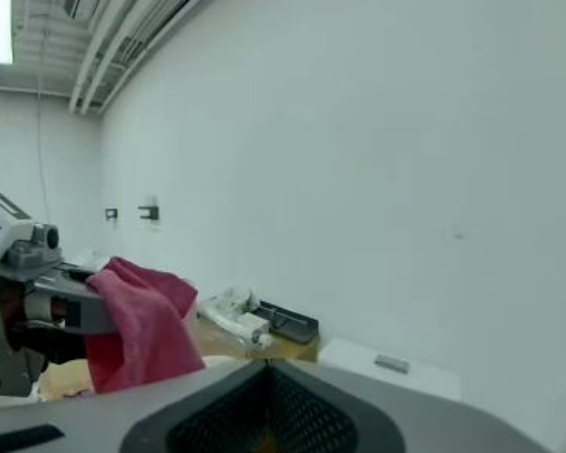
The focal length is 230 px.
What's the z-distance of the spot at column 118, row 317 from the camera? 13.1 cm
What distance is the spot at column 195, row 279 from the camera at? 126.1 cm
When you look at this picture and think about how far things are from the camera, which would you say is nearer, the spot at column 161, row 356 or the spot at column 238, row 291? the spot at column 161, row 356
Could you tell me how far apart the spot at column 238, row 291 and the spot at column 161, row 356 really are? 90.2 cm
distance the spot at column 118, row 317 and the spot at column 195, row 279 121.9 cm
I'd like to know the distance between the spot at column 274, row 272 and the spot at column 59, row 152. 359.6 cm
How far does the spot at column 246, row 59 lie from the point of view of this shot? 98.2 cm
